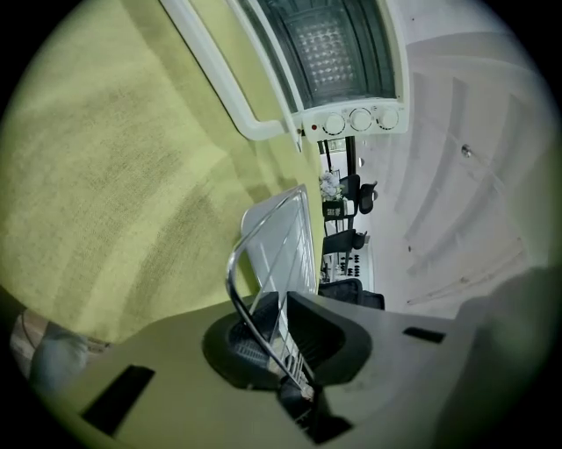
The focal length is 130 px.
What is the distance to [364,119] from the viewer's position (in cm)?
21.5

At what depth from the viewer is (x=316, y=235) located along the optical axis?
1.599 feet

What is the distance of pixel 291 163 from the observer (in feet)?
0.838

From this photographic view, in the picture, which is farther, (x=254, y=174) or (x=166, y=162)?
(x=254, y=174)

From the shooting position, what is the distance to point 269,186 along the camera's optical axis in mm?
171

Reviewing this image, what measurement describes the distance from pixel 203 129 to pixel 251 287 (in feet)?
0.516

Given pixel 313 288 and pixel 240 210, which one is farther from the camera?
pixel 313 288

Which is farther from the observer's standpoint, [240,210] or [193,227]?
[240,210]

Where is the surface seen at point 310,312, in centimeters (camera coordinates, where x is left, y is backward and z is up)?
(-1.7, -7.4, -5.5)

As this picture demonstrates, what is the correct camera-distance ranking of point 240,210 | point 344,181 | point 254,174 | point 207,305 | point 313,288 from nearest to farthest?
point 207,305, point 240,210, point 254,174, point 313,288, point 344,181

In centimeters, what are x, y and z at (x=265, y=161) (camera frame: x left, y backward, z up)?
(2.2, -16.3, 8.4)

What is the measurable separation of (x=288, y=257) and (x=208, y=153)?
7.41 inches

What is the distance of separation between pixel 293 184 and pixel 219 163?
0.605ft

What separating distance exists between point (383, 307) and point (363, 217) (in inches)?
228.79

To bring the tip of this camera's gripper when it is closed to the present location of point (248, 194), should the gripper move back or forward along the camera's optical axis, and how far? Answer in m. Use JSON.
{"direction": "forward", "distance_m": 0.022}

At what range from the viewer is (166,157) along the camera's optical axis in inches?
2.25

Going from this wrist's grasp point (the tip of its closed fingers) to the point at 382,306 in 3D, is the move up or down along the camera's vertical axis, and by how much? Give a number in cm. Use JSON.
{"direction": "down", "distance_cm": 46.4}

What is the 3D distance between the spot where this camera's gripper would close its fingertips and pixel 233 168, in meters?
0.117

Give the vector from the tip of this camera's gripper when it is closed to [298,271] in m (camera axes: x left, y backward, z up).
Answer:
(-0.024, -0.157, -0.041)

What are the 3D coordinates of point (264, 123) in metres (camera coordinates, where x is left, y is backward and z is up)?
(0.017, -0.107, 0.098)

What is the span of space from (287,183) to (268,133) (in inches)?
4.77

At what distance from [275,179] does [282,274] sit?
0.145 meters

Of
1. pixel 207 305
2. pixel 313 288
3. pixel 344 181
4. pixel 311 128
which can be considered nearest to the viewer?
pixel 207 305

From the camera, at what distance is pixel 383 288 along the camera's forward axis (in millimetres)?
3881

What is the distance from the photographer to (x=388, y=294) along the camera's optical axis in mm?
3663

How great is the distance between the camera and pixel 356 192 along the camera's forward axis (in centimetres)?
104.5

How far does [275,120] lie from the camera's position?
104 mm
